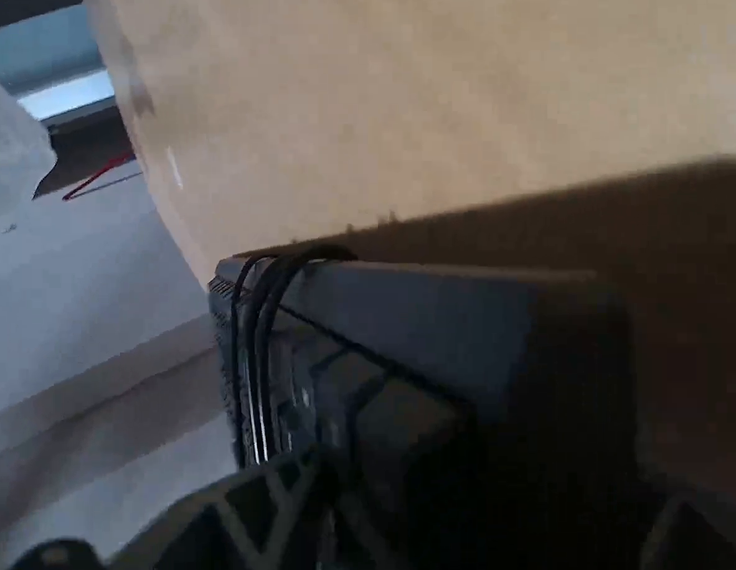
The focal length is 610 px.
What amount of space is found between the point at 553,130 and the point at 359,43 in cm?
6.9

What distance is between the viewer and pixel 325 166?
21.2cm

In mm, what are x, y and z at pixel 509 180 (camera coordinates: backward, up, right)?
(-121, 21, 28)

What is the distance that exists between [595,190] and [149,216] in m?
3.155

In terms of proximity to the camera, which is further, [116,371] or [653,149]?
[116,371]

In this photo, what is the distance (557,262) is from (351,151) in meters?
0.088

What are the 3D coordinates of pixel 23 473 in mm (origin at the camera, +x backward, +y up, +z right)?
(-2214, -680, -1265)

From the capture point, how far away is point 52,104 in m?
5.621

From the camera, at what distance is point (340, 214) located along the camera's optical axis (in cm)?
22.0

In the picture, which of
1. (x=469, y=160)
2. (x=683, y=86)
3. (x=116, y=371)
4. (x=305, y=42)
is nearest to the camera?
(x=683, y=86)

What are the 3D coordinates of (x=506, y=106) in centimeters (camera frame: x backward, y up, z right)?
(-11.1, 3.4, 2.5)

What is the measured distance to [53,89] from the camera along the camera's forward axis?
18.246ft

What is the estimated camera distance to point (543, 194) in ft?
0.370

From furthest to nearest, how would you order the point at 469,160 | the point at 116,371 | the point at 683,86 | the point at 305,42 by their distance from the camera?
1. the point at 116,371
2. the point at 305,42
3. the point at 469,160
4. the point at 683,86

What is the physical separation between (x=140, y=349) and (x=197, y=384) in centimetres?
25.0

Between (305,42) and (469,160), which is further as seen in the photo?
(305,42)

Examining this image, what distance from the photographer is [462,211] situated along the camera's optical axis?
14.2 centimetres

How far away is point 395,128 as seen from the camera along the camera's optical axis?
0.155m

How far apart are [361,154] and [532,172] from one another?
77 mm

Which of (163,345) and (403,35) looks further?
(163,345)

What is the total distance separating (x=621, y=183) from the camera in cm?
9.4

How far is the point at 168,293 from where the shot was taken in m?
2.556

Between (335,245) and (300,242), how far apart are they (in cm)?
5.0
